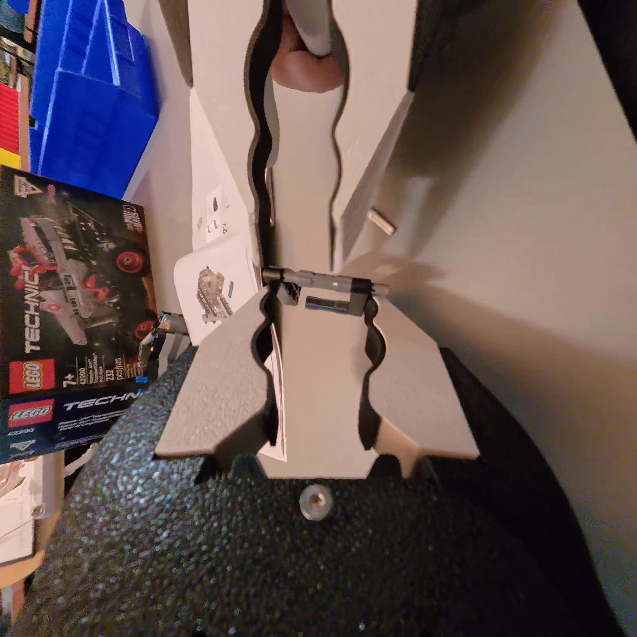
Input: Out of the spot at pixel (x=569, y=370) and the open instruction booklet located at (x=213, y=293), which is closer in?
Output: spot at pixel (x=569, y=370)
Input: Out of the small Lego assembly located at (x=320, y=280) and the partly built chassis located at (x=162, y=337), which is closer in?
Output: small Lego assembly
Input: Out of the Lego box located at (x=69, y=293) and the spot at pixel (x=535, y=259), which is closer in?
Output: spot at pixel (x=535, y=259)
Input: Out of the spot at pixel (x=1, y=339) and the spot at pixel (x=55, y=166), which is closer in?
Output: spot at pixel (x=1, y=339)
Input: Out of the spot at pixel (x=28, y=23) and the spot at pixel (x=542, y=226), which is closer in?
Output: spot at pixel (x=542, y=226)
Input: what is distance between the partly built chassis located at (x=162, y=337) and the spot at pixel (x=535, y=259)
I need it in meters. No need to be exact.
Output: 0.30
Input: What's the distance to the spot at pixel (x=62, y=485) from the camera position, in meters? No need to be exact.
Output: 0.34
